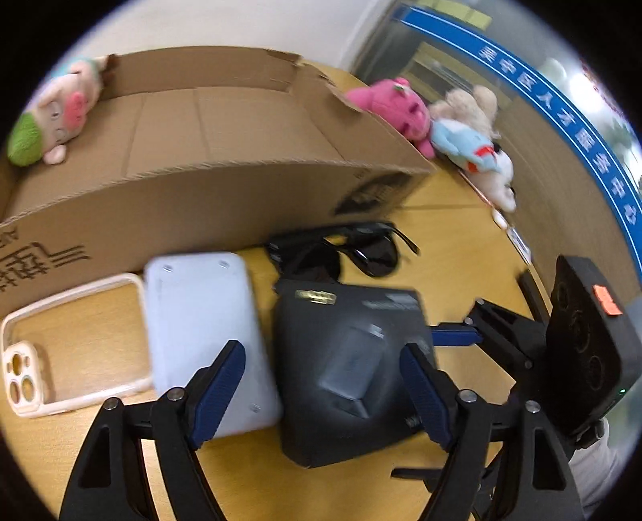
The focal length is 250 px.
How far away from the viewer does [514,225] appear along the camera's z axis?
1.833ft

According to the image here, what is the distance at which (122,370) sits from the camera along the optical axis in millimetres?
102

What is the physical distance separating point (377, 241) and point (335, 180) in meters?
0.105

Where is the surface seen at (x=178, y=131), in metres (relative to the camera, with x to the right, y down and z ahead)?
(-0.160, -0.162, 0.205)

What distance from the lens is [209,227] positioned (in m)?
0.131

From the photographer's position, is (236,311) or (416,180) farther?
(416,180)

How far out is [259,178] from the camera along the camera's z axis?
11.5 cm

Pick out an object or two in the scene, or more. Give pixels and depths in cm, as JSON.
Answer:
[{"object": "carton", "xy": [224, 188], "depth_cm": 10.9}, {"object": "table", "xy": [453, 240], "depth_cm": 32.5}]

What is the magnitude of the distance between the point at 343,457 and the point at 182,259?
0.143 meters

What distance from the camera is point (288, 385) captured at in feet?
0.378

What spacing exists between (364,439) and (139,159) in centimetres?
28.5

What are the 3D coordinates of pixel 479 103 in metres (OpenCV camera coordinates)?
(0.422, -0.466, 0.434)

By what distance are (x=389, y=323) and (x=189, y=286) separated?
0.381ft

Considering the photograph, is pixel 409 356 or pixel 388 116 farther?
pixel 388 116

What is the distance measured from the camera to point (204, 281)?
0.130 metres

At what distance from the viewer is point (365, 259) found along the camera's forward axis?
0.219 metres

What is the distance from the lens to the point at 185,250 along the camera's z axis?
140mm

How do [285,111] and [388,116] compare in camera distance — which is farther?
[388,116]
